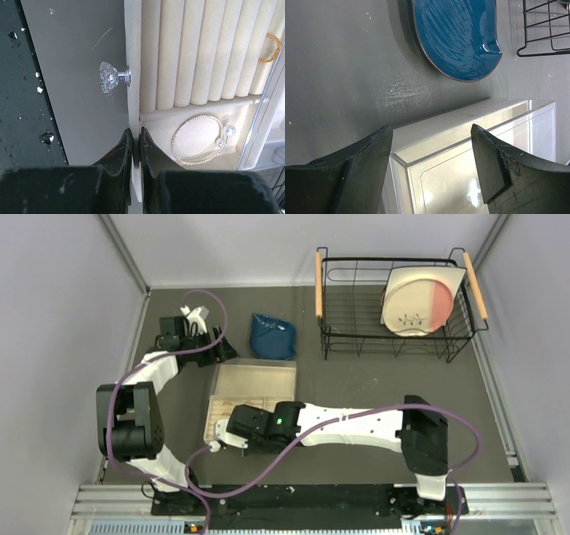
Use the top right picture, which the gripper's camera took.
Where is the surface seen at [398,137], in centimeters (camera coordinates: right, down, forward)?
(-3.4, 3.2, 19.0)

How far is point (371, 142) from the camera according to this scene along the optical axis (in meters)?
0.10

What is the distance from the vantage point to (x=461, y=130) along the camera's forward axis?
20.7 cm

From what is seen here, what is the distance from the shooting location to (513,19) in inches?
13.28

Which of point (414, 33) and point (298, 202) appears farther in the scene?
point (414, 33)

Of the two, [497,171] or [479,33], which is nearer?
[497,171]

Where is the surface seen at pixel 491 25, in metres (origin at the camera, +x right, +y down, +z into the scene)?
(0.094, -0.124, 0.262)

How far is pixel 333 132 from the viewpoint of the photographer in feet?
0.59

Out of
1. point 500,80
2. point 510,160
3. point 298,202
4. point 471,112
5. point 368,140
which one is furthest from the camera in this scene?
point 500,80

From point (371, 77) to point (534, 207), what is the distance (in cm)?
18.5

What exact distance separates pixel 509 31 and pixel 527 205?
1.133ft

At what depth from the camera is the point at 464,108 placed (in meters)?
0.27

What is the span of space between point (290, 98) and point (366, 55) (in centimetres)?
8.4

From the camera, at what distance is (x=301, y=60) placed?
0.527ft

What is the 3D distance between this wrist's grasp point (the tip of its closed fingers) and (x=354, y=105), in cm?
9.6

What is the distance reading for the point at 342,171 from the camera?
68 millimetres

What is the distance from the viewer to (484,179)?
111mm

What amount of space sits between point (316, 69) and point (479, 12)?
0.23 meters

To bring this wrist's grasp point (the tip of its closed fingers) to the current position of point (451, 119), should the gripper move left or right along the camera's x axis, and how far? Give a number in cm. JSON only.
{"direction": "right", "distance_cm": 2.7}

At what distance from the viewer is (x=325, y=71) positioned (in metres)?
0.17

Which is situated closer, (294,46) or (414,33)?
(294,46)

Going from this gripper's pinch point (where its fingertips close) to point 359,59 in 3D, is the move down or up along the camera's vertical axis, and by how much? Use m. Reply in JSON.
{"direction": "up", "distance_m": 0.072}

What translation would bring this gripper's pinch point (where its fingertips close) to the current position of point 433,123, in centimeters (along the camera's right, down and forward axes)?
(0.4, 0.1, 6.9)

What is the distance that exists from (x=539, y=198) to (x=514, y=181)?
1.4 centimetres

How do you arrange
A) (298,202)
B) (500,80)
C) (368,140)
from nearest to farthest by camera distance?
(298,202), (368,140), (500,80)

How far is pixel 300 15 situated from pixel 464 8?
20.0 centimetres

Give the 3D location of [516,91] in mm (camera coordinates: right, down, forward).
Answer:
(183, -34, 366)
